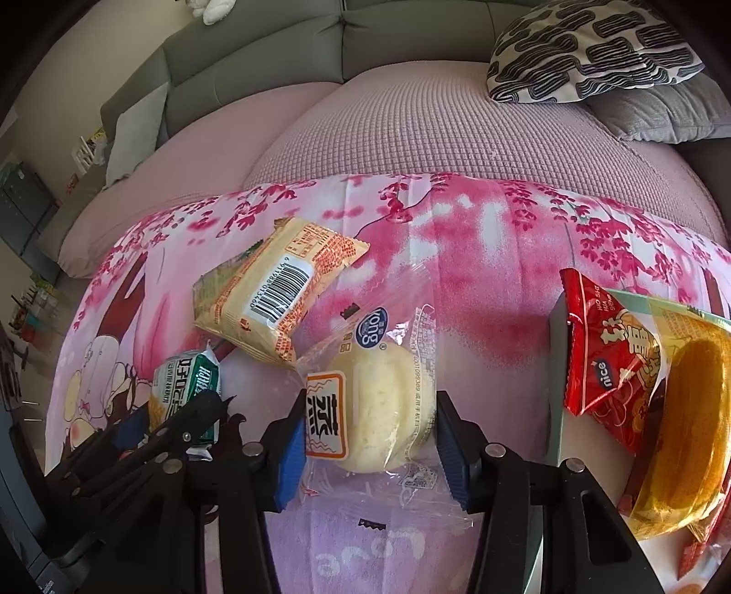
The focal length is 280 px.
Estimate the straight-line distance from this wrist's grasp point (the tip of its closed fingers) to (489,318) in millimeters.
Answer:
75

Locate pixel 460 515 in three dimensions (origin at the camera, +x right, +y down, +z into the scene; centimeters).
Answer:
(4.1, 8.8, 10.1)

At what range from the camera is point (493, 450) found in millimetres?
74

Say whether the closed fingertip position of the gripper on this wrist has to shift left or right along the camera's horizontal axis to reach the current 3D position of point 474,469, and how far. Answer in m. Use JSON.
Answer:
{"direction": "right", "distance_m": 0.029}

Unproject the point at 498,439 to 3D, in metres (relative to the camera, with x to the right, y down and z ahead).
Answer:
(0.060, 0.055, 0.114)

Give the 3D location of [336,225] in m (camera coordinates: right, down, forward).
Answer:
(-0.025, -0.072, 0.197)

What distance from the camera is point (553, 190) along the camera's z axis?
0.17 metres

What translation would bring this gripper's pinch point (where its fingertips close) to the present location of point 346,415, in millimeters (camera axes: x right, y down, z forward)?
(-9, -5, -36)

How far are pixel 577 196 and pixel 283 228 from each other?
22.7 cm

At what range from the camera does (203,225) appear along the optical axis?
0.808ft

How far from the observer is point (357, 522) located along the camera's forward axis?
0.11m

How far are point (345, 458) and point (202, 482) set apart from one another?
0.05 metres

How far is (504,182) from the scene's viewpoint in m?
0.19

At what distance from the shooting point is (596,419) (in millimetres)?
101

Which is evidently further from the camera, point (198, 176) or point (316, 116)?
point (198, 176)

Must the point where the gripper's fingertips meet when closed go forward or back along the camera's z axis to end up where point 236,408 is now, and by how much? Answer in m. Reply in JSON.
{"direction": "forward", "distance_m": 0.019}

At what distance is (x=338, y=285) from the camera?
173mm

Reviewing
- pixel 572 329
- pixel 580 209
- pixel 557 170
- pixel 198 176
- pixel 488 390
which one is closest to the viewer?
pixel 572 329

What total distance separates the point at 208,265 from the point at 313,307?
0.387 feet

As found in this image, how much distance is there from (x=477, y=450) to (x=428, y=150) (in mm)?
261

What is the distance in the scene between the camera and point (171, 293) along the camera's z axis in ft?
0.67

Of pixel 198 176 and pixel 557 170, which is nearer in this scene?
pixel 557 170

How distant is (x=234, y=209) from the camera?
24.4cm

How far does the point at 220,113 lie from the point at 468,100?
2.336 feet

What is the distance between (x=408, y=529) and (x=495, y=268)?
0.485 ft

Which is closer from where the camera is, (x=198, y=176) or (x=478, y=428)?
(x=478, y=428)

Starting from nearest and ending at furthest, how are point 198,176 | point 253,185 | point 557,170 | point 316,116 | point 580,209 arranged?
point 580,209 < point 557,170 < point 253,185 < point 316,116 < point 198,176
